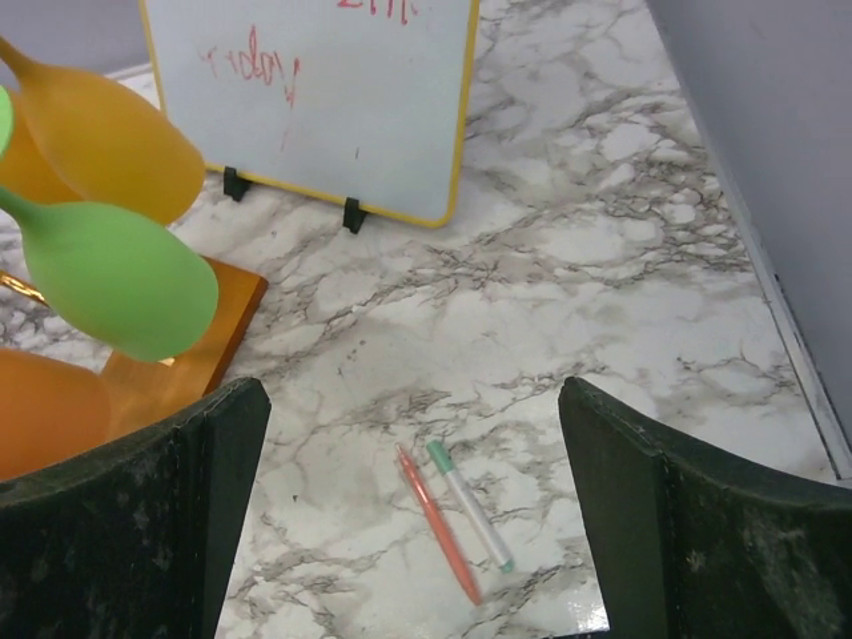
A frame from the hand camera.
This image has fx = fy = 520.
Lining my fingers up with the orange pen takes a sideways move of 1.1 centimeters to the right.
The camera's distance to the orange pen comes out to 44.7 centimeters.
